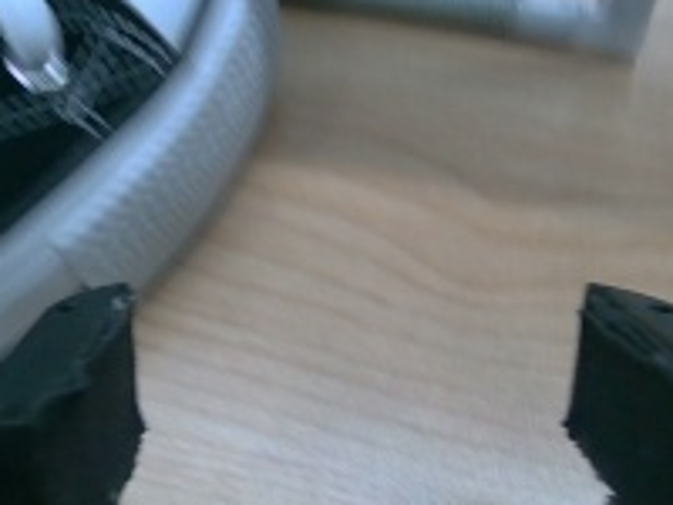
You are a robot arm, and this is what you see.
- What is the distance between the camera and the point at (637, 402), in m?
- Depth: 0.086 m.
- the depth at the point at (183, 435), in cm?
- 13.7 cm from the camera.
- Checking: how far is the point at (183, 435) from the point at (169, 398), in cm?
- Roughly 0.9 cm in a straight line.
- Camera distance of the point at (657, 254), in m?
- I'd estimate 0.164 m.
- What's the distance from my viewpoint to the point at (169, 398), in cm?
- Roughly 14.2 cm from the viewpoint.
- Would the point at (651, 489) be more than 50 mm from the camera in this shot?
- Yes.
